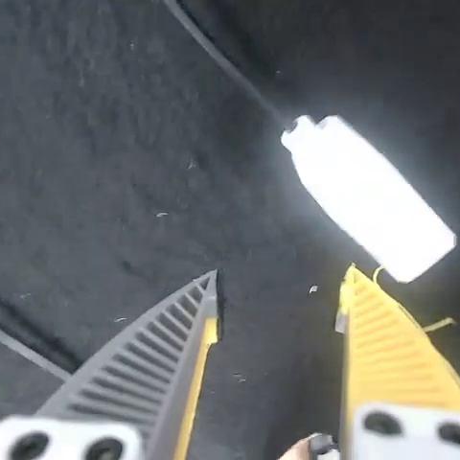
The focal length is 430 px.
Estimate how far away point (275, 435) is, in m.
0.20
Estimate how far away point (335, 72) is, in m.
0.14
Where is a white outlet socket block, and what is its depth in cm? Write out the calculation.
Location: (367, 196)
Opposite edges: (335, 223), (392, 165)
Size in the image = √((392 - 335)² + (223 - 165)²) = 81 px
True size ≈ 2.8 cm
Distance = focal length · true size / size in the image = 430 · 2.8 / 81 = 14.9 cm
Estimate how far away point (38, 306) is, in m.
0.17
